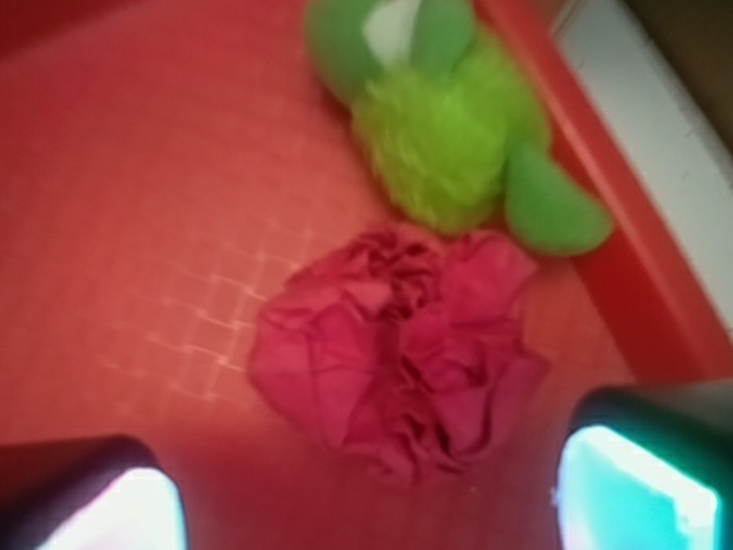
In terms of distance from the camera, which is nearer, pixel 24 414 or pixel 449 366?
pixel 449 366

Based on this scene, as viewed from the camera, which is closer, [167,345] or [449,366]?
[449,366]

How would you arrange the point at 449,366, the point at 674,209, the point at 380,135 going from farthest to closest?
the point at 674,209
the point at 380,135
the point at 449,366

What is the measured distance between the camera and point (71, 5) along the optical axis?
0.126 metres

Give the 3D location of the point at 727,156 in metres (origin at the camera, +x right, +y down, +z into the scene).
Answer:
(0.100, -0.033, 0.140)

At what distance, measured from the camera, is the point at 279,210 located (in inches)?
4.90

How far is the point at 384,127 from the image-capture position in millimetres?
105

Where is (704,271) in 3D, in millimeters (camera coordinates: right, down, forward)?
(88, -1, 133)

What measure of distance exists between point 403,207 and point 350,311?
33 mm

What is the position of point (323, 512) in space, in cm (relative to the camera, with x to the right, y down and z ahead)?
(-0.9, 5.1, 11.3)

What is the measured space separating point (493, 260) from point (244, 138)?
7.3 cm

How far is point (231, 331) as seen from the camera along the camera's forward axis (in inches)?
4.66

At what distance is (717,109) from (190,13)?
5.60 inches

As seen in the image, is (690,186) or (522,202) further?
(690,186)

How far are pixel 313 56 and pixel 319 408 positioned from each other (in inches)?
2.92

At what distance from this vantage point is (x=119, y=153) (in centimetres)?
12.4

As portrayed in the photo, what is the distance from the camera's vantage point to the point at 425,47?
10.0 cm

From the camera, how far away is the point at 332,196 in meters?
0.126

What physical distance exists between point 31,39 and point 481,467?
0.489ft

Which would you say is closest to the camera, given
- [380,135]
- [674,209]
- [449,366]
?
[449,366]

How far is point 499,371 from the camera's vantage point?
0.080 m

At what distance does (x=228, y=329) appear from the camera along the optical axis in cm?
11.8

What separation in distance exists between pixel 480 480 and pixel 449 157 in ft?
0.234
